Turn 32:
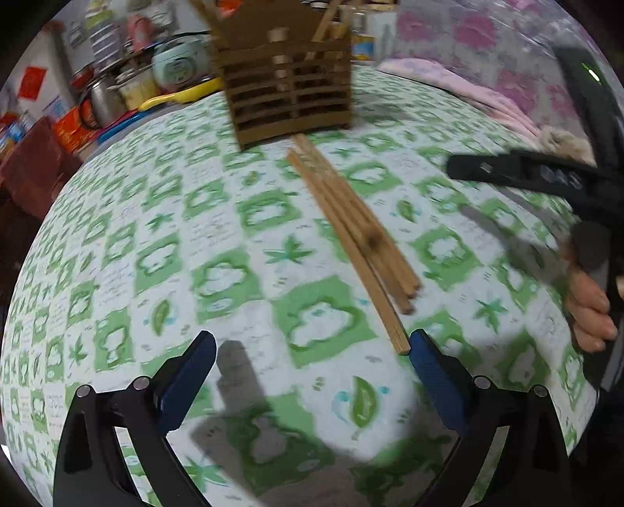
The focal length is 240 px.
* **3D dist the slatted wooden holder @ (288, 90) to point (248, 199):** 5.2 inches.
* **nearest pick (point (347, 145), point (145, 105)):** Point (347, 145).
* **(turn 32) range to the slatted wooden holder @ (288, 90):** 7.8 inches.
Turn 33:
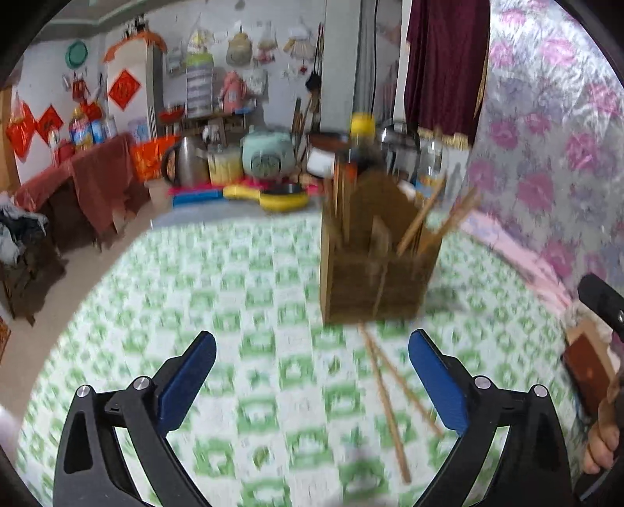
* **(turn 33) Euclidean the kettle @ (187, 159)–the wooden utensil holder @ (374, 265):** 36.2 inches.
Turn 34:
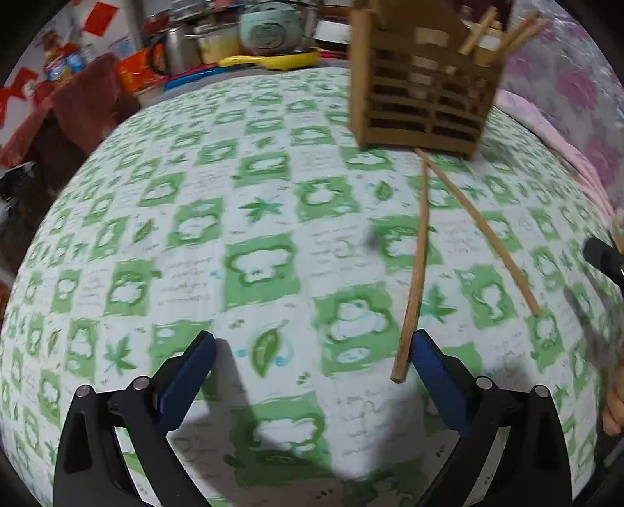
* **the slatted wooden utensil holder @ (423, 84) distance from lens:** 5.8 inches.
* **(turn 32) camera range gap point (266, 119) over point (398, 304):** 3.8 inches.
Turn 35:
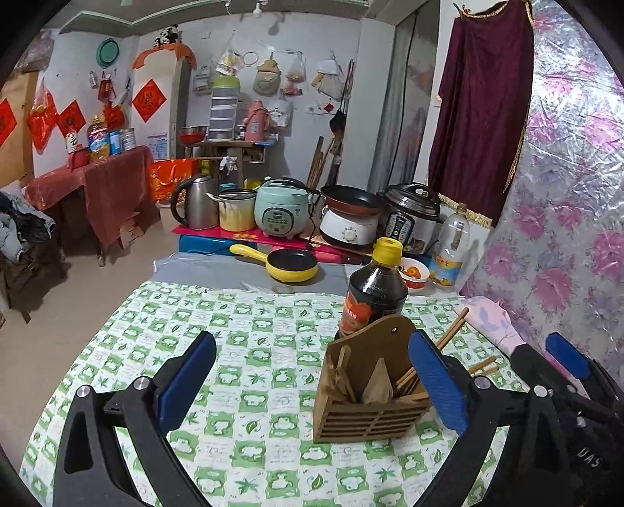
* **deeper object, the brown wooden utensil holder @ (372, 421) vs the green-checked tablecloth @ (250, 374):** The green-checked tablecloth.
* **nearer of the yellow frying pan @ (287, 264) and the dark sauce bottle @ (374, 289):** The dark sauce bottle.
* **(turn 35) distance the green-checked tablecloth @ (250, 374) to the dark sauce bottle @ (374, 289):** 10.3 inches.
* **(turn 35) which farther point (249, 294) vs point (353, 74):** Point (353, 74).
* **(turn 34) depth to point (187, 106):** 12.2 inches.
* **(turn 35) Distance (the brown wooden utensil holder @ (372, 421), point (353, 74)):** 94.2 inches.
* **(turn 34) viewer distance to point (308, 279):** 5.2 inches.
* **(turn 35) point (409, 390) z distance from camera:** 10.7 inches.
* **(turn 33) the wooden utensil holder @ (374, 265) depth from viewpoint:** 10.8 inches.
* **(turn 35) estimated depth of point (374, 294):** 10.3 inches.
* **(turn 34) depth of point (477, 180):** 7.4 inches.
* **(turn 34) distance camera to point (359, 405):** 3.8 inches.
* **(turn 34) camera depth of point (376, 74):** 5.6 inches.
